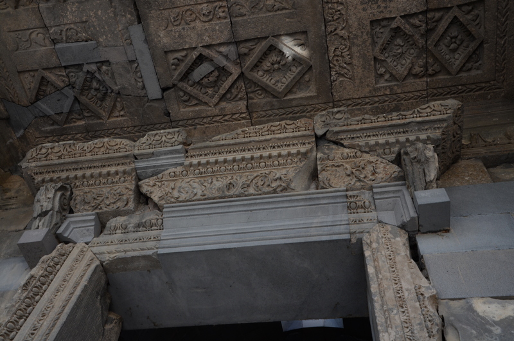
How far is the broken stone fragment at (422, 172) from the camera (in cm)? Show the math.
Edge pixels: (412, 144), (412, 196)
Actual span ≈ 34.7 cm
Apparent span = 196 - 144 = 52 px
Focal length ≈ 430 px
Depth = focal length × actual span / apparent span = 430 × 34.7 / 52 = 286.9 cm
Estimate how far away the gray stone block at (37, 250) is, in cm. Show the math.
Edge pixels: (22, 255), (51, 230)
Actual span ≈ 27.1 cm
Apparent span = √((51 - 22)² + (255 - 230)²) = 38 px
Depth = focal length × actual span / apparent span = 430 × 27.1 / 38 = 306.7 cm
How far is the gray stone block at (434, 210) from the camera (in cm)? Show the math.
Edge pixels: (431, 189), (431, 232)
Actual span ≈ 26.7 cm
Apparent span = 232 - 189 = 43 px
Depth = focal length × actual span / apparent span = 430 × 26.7 / 43 = 267.0 cm
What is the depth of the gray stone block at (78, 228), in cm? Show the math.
Edge pixels: (56, 231), (100, 231)
Actual span ≈ 33.9 cm
Apparent span = 100 - 56 = 44 px
Depth = focal length × actual span / apparent span = 430 × 33.9 / 44 = 331.3 cm
